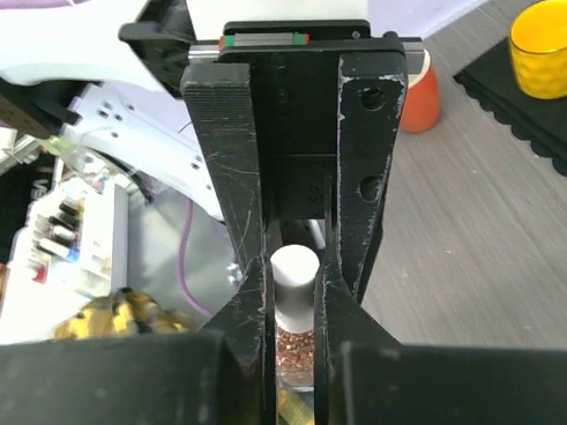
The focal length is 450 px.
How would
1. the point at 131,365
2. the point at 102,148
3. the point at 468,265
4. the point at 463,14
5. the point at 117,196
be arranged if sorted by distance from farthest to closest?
the point at 117,196, the point at 463,14, the point at 468,265, the point at 102,148, the point at 131,365

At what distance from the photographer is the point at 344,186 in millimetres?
156

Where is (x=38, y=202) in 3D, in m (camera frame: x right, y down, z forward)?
(-0.515, -0.021, 0.979)

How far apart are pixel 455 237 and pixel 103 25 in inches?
16.66

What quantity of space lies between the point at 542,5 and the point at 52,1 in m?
0.508

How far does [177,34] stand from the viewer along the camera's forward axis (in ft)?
0.837

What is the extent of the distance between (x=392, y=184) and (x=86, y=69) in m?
0.406

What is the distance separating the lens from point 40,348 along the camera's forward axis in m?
0.035

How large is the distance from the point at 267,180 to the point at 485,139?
479 mm

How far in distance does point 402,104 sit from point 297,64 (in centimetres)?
3.6

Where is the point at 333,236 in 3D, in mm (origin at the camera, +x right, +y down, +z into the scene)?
(19, 9, 170)

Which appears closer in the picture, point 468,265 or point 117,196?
point 468,265

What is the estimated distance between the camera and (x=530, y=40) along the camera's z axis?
1.644 ft

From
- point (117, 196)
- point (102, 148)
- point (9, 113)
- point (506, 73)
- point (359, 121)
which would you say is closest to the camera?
point (359, 121)

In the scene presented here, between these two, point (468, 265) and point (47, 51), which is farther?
point (468, 265)

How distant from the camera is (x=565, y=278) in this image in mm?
445

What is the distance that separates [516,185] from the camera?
0.517 meters

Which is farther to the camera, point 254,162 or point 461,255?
point 461,255

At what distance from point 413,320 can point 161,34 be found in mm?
399

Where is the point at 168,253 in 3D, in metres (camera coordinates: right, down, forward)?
(-0.194, 0.069, 0.776)

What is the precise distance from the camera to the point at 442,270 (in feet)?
1.693

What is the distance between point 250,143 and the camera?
150 mm

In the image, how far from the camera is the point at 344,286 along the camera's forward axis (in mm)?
110
